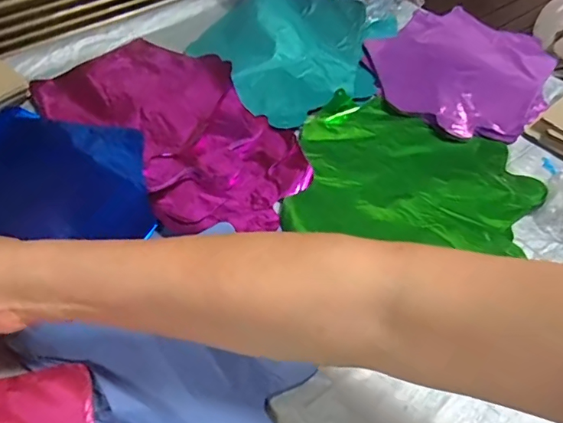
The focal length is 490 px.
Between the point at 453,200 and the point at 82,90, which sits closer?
the point at 453,200

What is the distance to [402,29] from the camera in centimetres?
70.4

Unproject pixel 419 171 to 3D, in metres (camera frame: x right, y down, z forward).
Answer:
(0.147, -0.043, 0.524)

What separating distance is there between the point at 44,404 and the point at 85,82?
41.0 centimetres

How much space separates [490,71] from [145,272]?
0.542m

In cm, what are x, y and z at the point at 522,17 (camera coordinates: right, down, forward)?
(94.9, -76.5, 193.6)

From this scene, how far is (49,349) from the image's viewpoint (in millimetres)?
383

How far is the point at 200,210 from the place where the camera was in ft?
1.594

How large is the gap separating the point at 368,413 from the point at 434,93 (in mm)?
391

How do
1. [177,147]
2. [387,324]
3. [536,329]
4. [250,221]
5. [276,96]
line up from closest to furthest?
1. [536,329]
2. [387,324]
3. [250,221]
4. [177,147]
5. [276,96]

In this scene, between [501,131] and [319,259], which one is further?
[501,131]

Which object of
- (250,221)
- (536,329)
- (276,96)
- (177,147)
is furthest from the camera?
(276,96)

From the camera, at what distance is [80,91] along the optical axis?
608mm

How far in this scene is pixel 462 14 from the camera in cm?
69.1

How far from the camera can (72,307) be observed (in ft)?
1.012

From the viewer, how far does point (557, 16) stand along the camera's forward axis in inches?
70.78

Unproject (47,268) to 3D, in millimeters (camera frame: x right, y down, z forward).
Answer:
(-142, 34, 297)

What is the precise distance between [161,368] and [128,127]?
295mm

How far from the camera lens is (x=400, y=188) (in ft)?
1.670

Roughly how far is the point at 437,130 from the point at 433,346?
36.0cm

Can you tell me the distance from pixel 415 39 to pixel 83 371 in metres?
0.596

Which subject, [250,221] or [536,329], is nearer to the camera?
[536,329]

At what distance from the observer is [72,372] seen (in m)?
0.369
